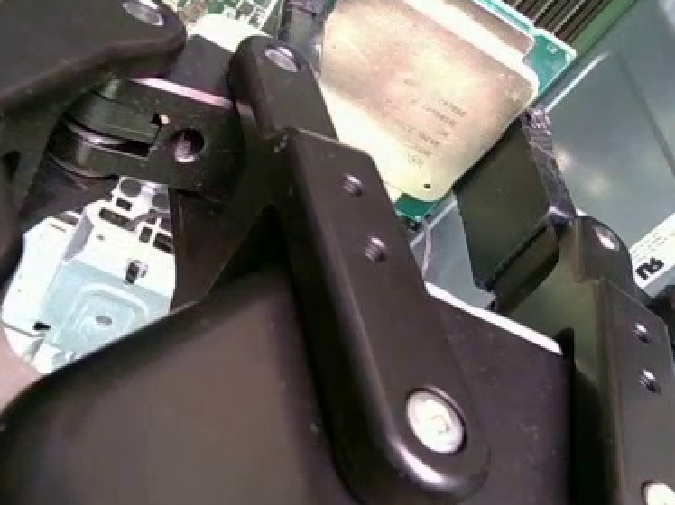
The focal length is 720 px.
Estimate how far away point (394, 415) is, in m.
0.064
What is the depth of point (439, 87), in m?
0.144
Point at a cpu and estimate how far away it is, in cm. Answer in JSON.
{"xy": [423, 94], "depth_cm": 14.6}
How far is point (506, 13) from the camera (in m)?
0.140
